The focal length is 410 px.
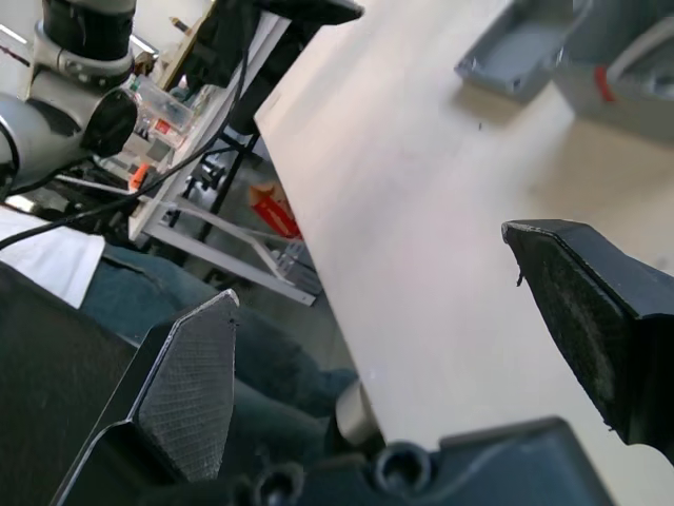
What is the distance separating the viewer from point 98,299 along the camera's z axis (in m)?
0.657

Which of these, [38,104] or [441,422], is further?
[38,104]

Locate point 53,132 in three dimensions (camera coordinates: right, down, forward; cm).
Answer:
(-21.7, -9.1, 31.5)

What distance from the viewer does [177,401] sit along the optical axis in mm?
75

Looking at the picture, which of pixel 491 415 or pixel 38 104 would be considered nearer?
pixel 491 415

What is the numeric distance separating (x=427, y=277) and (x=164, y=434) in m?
0.216

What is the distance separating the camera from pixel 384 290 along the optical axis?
29.2cm

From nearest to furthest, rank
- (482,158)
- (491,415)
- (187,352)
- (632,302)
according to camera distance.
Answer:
(632,302), (187,352), (491,415), (482,158)

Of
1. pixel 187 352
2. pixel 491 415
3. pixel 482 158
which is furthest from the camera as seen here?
pixel 482 158

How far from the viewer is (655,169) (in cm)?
19.2

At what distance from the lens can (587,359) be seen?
0.075m

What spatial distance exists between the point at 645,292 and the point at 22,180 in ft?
1.257

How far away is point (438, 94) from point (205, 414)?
0.344 metres

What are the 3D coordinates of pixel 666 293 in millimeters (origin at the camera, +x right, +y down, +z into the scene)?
(49, 6, 61)

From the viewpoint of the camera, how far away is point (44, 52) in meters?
0.299

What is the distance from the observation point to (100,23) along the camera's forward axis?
0.936ft

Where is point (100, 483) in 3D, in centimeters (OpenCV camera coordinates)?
(-3.5, 3.5, 6.2)

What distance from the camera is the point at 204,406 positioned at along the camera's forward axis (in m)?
0.083

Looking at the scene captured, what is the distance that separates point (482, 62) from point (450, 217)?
124 millimetres

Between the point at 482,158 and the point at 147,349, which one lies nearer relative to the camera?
the point at 147,349

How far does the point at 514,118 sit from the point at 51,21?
0.324 metres

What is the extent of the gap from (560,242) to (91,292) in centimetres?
73.2

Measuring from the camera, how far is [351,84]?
53.1 centimetres
